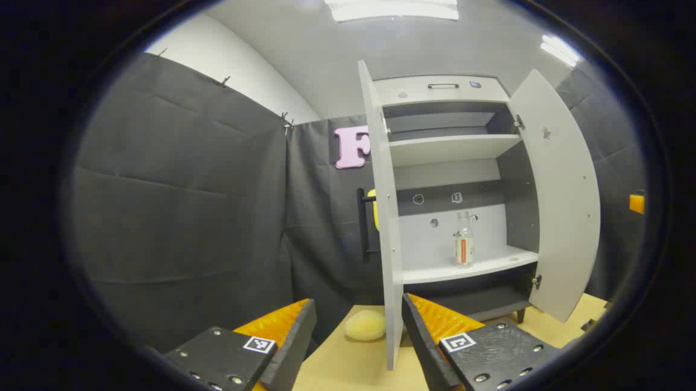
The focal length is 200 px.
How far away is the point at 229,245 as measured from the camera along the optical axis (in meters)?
0.723

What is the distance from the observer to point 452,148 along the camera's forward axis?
605 mm

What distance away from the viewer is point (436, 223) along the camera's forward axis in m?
0.747

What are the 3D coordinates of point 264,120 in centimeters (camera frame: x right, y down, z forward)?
(-57.0, -58.5, 113.2)

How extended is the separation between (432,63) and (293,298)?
298.9cm

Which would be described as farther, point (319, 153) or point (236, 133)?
point (319, 153)

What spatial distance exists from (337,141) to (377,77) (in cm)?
68.8

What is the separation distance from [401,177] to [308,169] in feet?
2.161

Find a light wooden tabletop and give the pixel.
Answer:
(357, 367)

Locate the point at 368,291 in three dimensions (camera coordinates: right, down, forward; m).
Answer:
(0.114, 0.622, 0.970)

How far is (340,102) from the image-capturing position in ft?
9.142

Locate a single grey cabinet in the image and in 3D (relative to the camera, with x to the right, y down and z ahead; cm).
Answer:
(453,169), at (46.1, -13.5, 74.7)

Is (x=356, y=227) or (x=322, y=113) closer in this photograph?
(x=356, y=227)

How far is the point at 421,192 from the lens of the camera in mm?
781

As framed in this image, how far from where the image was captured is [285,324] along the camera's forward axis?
10.1 centimetres

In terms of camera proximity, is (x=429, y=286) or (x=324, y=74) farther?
(x=324, y=74)

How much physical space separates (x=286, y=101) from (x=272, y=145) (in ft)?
4.010

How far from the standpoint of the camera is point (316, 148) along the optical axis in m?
1.269

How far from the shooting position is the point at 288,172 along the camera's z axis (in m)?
1.260
